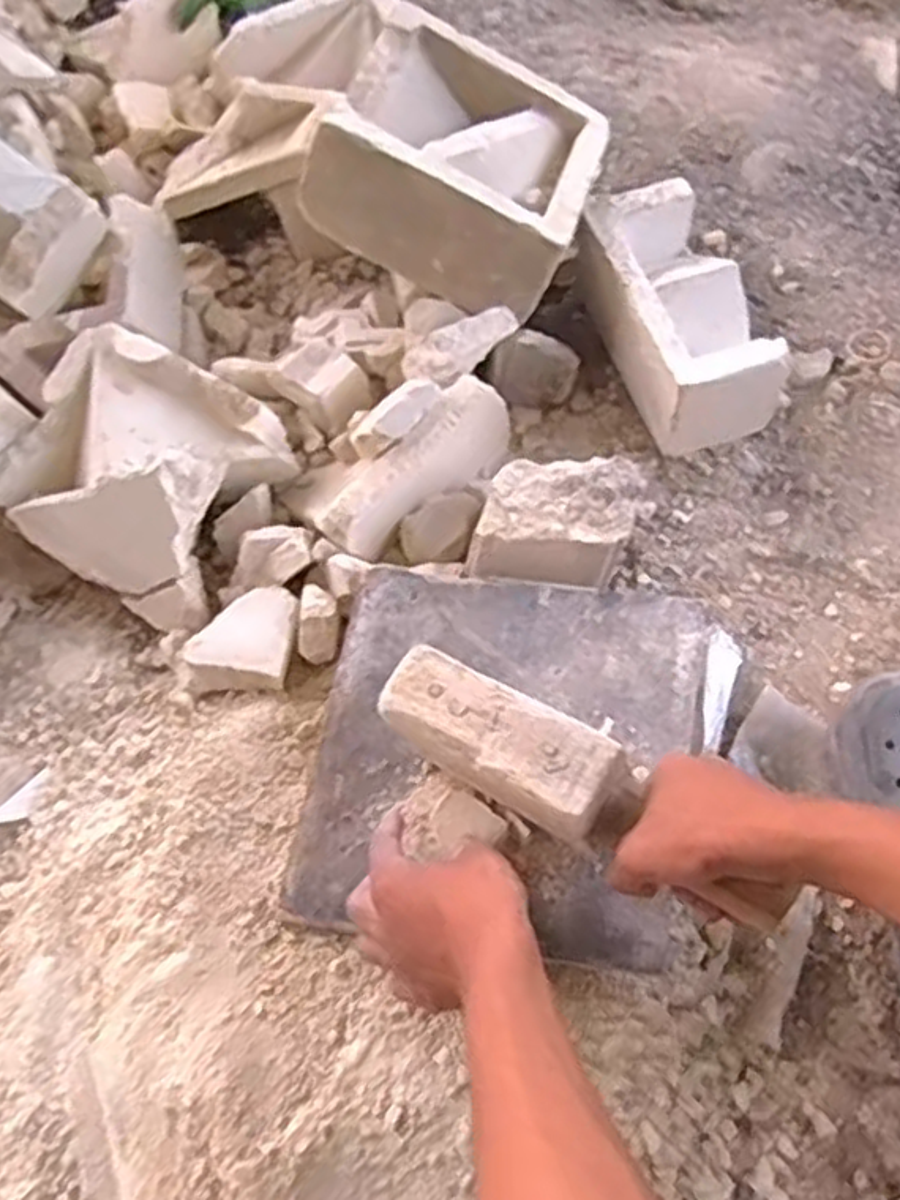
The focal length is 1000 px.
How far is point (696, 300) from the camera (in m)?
0.784
